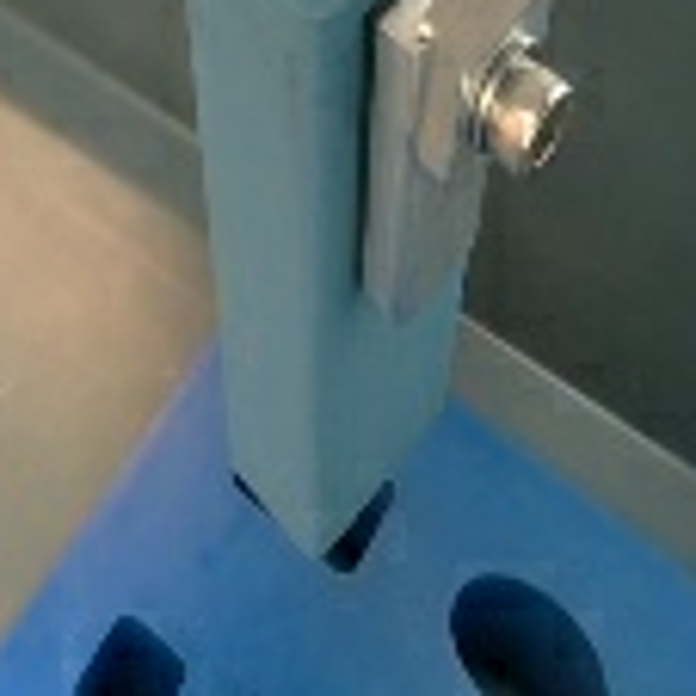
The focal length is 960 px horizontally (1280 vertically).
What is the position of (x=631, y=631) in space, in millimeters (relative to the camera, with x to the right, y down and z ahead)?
(80, 60, 276)

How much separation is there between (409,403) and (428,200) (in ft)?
0.201

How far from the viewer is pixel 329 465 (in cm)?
17.7

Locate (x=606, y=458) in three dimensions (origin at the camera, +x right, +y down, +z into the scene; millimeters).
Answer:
(95, 31, 362)

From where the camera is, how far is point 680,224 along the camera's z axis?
13.05 inches

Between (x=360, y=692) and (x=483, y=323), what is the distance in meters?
0.154

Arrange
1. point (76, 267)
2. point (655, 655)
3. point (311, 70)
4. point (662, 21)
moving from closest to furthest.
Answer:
point (311, 70)
point (655, 655)
point (662, 21)
point (76, 267)

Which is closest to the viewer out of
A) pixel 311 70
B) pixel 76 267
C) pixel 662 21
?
pixel 311 70

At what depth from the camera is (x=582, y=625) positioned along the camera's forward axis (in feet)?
0.903

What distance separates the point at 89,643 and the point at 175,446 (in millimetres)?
52

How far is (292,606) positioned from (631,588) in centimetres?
9.8

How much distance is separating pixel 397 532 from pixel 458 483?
2.3 centimetres

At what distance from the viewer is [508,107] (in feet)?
0.367

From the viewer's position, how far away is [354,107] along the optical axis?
126mm

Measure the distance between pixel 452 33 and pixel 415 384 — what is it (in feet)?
0.268

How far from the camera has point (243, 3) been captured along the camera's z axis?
120 millimetres

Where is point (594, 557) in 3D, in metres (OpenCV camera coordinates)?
(0.072, 0.046, 0.286)

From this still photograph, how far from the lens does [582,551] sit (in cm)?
28.6

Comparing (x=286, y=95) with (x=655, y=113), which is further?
(x=655, y=113)

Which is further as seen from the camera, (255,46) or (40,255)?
(40,255)

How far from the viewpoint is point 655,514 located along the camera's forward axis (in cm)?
35.3

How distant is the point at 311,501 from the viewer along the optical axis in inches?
7.18
